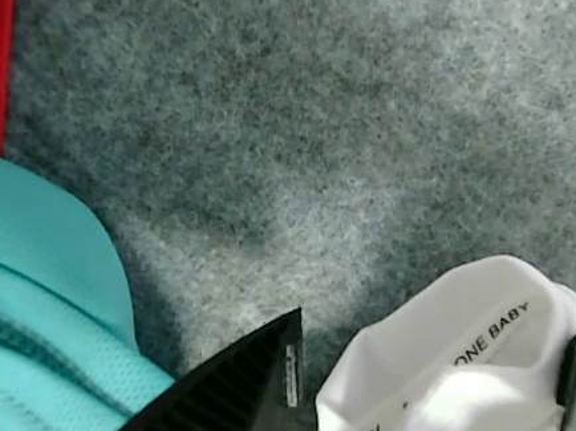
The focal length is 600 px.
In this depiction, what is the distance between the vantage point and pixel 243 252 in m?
0.14

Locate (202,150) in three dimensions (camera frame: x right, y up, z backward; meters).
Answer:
(-0.019, 0.014, -0.133)

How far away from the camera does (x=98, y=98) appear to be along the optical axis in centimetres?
13.1

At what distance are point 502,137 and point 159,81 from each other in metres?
0.08

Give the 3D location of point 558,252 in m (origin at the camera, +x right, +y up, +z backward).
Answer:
(0.064, -0.009, -0.141)

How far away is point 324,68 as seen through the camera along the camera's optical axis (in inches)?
5.23

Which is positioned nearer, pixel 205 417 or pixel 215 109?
pixel 205 417

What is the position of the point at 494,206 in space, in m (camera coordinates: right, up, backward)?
(0.048, 0.002, -0.139)

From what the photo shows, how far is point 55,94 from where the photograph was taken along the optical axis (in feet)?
0.43

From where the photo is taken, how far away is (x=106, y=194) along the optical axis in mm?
133

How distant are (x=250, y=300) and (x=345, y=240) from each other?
1.01 inches

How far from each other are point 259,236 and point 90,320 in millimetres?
39

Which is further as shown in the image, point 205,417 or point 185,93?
point 185,93

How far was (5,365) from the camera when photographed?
115 millimetres

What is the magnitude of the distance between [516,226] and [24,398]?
0.364 ft

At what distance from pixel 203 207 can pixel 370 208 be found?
3.8 centimetres

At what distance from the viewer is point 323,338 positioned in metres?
0.14

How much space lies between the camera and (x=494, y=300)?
12.7 cm

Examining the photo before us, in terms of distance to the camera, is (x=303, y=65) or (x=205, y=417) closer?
(x=205, y=417)

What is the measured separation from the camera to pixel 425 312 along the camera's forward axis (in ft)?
0.43

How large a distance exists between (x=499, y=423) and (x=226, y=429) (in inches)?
2.54
